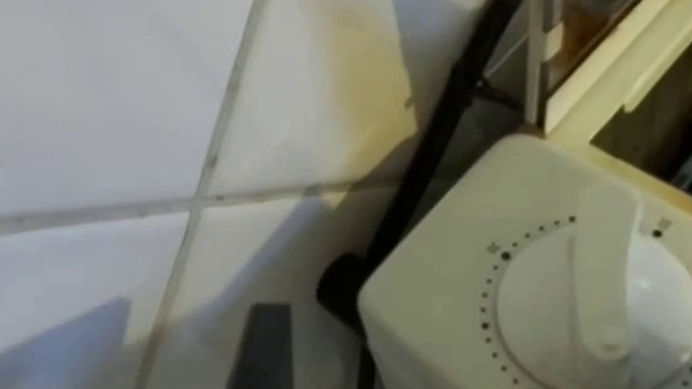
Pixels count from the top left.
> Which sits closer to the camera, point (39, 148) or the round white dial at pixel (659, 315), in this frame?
point (39, 148)
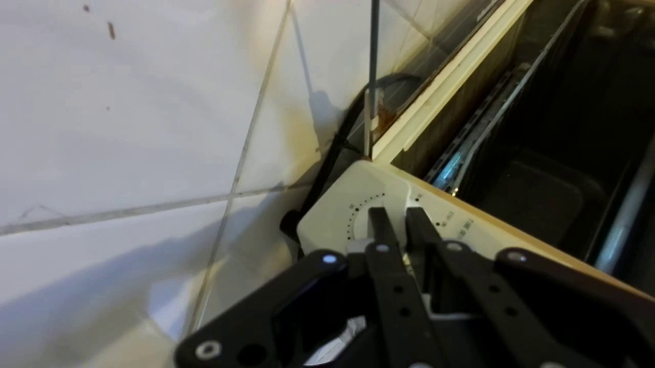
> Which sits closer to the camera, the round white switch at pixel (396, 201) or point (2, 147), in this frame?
point (2, 147)
